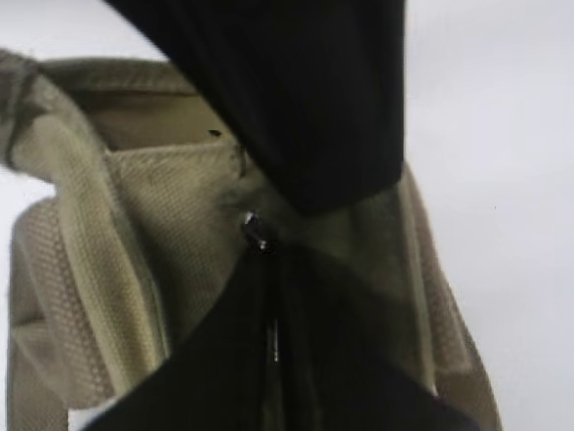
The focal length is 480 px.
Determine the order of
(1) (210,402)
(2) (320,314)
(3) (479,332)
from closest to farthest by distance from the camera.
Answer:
1. (1) (210,402)
2. (2) (320,314)
3. (3) (479,332)

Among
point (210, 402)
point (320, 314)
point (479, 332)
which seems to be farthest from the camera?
point (479, 332)

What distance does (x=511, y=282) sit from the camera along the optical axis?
333 mm

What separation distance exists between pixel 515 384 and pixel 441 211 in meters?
0.119

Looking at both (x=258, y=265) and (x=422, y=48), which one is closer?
(x=258, y=265)

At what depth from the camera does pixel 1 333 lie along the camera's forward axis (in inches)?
10.73

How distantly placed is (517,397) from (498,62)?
0.764 feet

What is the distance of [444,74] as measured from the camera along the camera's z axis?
34.6 cm

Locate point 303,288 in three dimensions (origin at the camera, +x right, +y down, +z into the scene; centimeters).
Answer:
(0.3, 1.5, 9.7)

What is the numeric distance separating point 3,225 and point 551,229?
0.359 meters

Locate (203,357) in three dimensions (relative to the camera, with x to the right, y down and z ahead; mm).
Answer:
(-13, 22, 76)

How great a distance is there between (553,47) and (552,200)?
119mm

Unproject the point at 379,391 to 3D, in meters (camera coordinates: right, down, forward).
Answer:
(0.012, 0.024, 0.067)

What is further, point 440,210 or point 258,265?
point 440,210

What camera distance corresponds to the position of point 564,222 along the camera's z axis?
1.143 ft

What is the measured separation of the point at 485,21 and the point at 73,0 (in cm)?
29.3

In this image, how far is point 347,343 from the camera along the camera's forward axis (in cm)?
8.0

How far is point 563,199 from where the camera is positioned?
0.350 metres

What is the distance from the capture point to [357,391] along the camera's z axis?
0.219ft

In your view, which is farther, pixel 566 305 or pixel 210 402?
pixel 566 305

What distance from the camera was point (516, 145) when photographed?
34.9 cm

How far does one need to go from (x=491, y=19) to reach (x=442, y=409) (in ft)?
1.207

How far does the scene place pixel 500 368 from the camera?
320 millimetres
